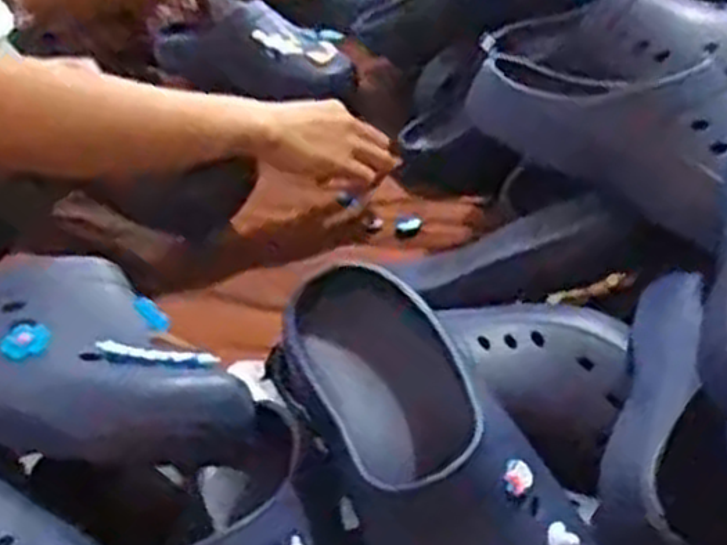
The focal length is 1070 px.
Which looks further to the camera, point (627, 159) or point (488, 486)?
point (627, 159)

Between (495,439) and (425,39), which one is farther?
(425,39)

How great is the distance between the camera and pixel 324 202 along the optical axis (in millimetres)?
1060

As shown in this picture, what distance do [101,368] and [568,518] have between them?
10.44 inches

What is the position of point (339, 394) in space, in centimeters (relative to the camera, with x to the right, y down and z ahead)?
(-1.3, 6.9, 60.5)

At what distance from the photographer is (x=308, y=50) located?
4.242 ft

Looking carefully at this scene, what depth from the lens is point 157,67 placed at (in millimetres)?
1462

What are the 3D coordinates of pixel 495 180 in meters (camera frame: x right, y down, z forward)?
(0.134, -0.093, 1.091)

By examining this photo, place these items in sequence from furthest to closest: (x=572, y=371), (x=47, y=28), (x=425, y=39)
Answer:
(x=47, y=28), (x=425, y=39), (x=572, y=371)

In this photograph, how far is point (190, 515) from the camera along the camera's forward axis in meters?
0.643

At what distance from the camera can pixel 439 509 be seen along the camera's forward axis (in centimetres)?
55.4

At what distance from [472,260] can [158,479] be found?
0.969 feet

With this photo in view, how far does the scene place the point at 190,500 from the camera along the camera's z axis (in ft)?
2.128

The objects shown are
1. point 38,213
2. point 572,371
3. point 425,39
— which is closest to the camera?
point 572,371

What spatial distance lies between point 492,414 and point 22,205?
656 millimetres

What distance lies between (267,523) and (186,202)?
63.6cm

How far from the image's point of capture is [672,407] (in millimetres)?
602

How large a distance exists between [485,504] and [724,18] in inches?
19.37

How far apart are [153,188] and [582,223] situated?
1.763 ft

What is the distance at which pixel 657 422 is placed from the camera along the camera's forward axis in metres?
0.598

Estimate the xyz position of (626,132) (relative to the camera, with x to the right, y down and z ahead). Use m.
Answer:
(0.185, -0.099, 0.749)

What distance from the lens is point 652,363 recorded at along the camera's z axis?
0.645 meters
